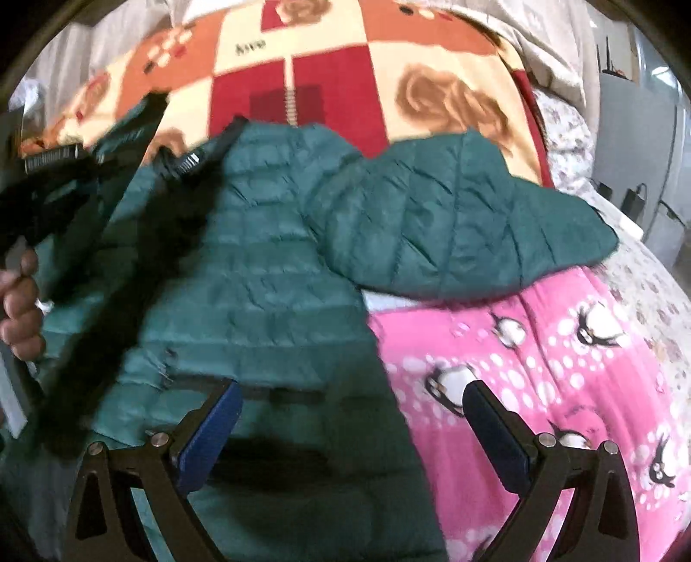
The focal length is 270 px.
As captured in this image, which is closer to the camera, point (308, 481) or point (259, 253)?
point (308, 481)

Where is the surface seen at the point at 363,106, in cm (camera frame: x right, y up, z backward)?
(2.4, 28.8, -30.7)

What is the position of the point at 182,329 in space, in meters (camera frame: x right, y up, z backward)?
(-0.130, -0.018, -0.181)

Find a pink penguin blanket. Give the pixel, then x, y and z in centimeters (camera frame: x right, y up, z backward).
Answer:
(562,368), at (19.1, -5.5, -17.6)

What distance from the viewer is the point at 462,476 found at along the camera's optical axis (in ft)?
0.436

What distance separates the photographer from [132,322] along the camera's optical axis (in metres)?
0.185

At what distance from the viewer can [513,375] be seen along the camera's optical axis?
0.199 meters

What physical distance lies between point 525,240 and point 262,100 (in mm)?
408

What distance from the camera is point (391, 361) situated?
20.8 cm

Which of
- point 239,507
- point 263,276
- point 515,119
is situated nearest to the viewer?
point 239,507

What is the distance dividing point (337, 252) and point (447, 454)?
7.79 inches

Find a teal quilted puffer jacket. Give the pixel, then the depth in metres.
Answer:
(268,268), 0.259 metres

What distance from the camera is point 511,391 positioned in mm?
183

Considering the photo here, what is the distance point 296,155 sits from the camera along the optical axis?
11.49 inches

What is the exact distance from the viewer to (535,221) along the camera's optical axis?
0.231 m

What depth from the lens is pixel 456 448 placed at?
15.0cm

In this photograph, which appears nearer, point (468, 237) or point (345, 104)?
point (468, 237)

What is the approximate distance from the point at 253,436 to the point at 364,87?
1.436 feet

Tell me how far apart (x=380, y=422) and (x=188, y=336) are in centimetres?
15.0
